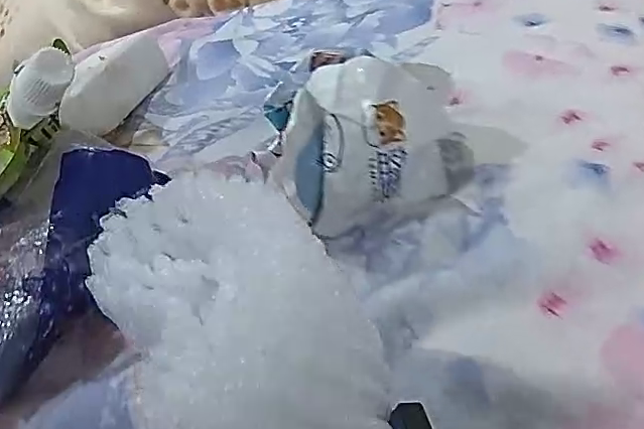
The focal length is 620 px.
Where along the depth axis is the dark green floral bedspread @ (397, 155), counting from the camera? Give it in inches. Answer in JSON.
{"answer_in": null}
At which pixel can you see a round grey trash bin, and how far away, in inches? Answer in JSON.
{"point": null, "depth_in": null}
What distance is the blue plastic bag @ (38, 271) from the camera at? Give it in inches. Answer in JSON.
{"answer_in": 7.4}
